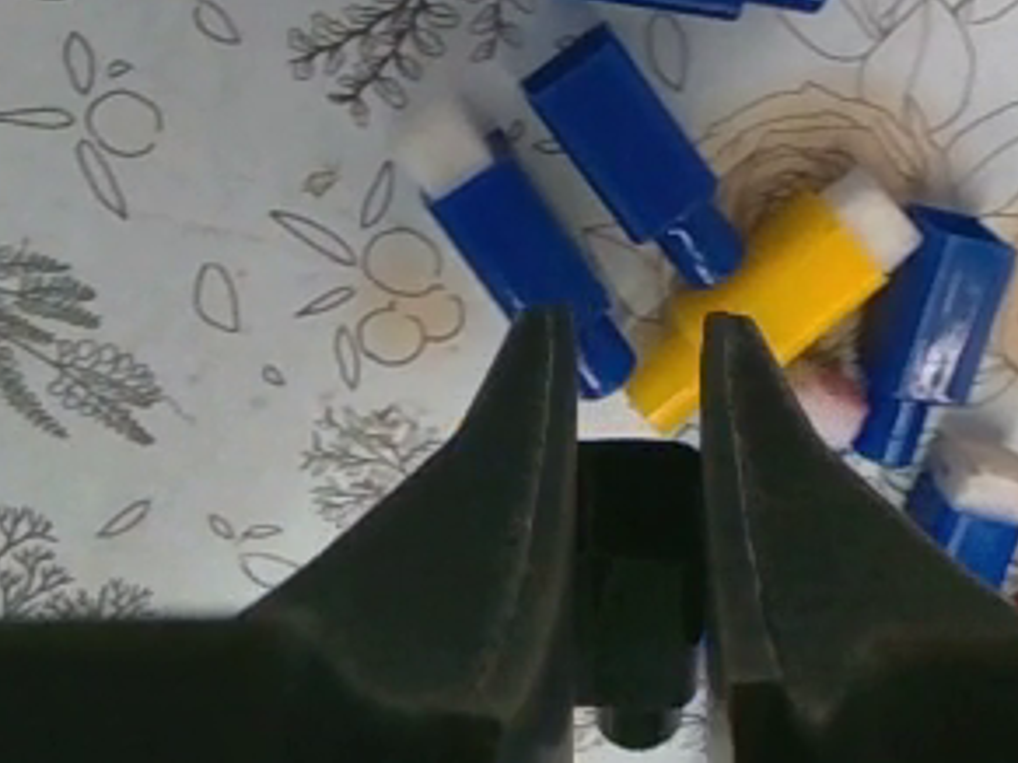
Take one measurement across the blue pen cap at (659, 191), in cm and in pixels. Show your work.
Actual size ≈ 3.4 cm
Opposite edges: (563, 54), (719, 277)
Apparent size = √((719 - 563)² + (277 - 54)²) = 272 px
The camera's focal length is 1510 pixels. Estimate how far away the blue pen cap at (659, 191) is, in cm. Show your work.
Depth = focal length · actual size / apparent size = 1510 · 3.4 / 272 = 18.9 cm
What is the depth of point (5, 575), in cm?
18.7
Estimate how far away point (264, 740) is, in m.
0.033
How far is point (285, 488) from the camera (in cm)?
19.2
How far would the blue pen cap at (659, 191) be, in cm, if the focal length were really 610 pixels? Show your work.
Depth = focal length · actual size / apparent size = 610 · 3.4 / 272 = 7.6 cm
